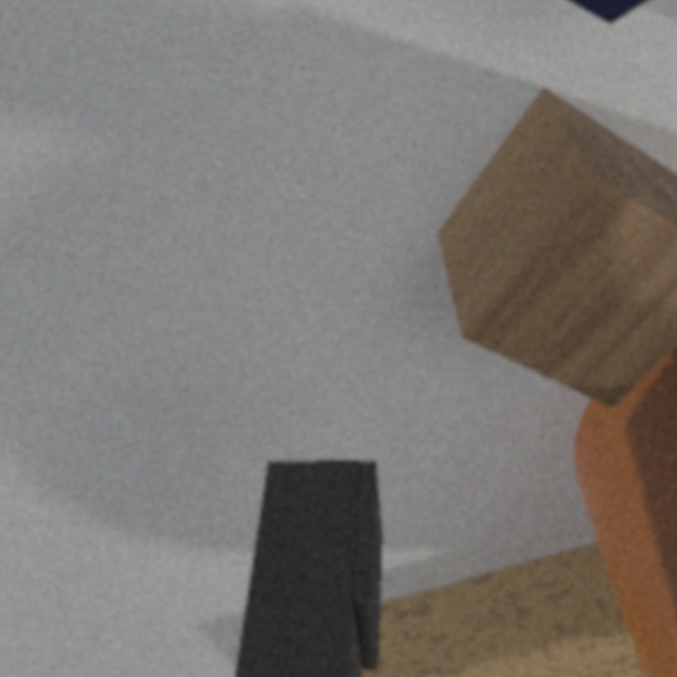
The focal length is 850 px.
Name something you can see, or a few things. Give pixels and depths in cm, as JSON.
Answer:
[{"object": "box", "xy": [498, 660], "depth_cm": 19.3}, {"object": "cube", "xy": [583, 253], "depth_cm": 11.8}]

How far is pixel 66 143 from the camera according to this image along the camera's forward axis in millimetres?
140

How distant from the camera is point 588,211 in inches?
4.49

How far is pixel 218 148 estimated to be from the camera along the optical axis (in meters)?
0.14

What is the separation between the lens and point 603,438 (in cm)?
16.8

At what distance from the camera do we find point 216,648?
227 mm

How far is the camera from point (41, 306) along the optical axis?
159 millimetres

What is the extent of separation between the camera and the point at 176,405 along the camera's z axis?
174 mm
